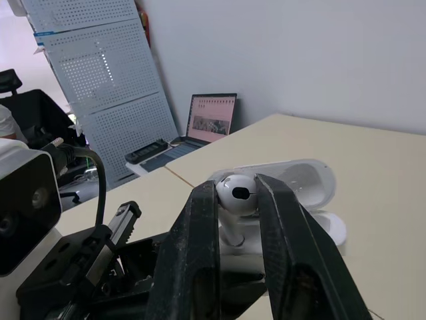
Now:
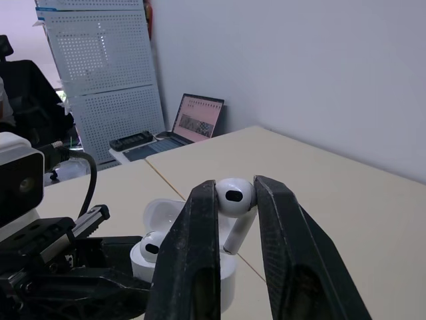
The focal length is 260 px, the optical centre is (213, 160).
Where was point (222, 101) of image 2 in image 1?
[235, 95]
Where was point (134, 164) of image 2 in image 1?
[153, 173]
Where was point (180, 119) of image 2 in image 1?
[193, 122]
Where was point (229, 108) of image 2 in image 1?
[244, 100]
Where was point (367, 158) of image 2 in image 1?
[410, 127]
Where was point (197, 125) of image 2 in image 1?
[211, 124]
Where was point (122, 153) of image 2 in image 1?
[139, 165]
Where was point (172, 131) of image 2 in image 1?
[186, 135]
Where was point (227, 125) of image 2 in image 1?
[243, 118]
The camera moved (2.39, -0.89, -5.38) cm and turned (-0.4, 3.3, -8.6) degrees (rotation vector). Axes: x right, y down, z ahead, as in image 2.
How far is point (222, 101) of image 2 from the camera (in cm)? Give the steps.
Same point in image 1: (235, 95)
Lens distortion: small
With the camera's turn undone = (235, 95) rotated by (0.4, -3.3, 8.6) degrees = (230, 96)
Parallax in x = 230 - 222 = 8 px, too small to triangulate
Depth ≈ 103.6 cm
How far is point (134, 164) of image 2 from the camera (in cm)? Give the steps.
Same point in image 1: (153, 173)
Lens distortion: small
With the camera's turn undone = (153, 173) rotated by (0.4, -3.3, 8.6) degrees = (136, 161)
Parallax in y = 161 - 164 = -3 px, too small to triangulate
Depth ≈ 71.3 cm
